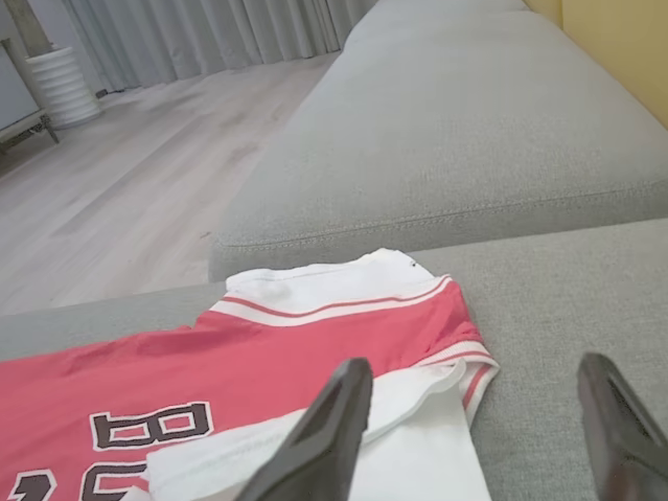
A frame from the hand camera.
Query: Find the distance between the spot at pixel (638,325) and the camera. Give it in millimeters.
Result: 239 millimeters
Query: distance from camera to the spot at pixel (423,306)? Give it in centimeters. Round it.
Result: 29 centimeters
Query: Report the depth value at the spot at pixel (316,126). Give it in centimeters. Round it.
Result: 78 centimeters
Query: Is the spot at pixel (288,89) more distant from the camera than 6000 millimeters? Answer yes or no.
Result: no
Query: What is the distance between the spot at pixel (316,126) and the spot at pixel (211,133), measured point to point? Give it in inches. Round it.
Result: 71 inches
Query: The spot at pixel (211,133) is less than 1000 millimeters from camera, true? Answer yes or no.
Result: no
